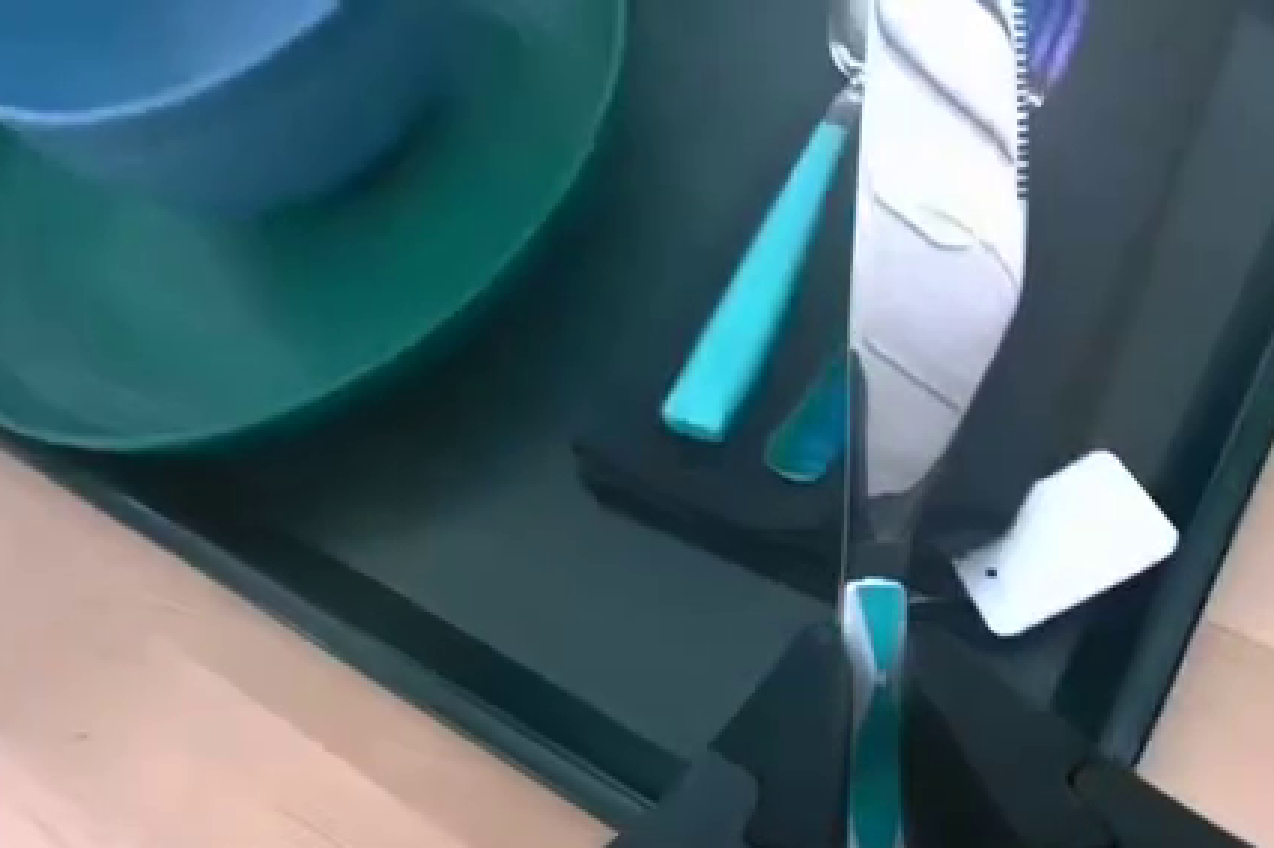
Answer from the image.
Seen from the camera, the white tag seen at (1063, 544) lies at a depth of 22 centimetres.
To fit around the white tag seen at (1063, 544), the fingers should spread 3 centimetres.
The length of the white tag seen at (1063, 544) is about 5 centimetres.
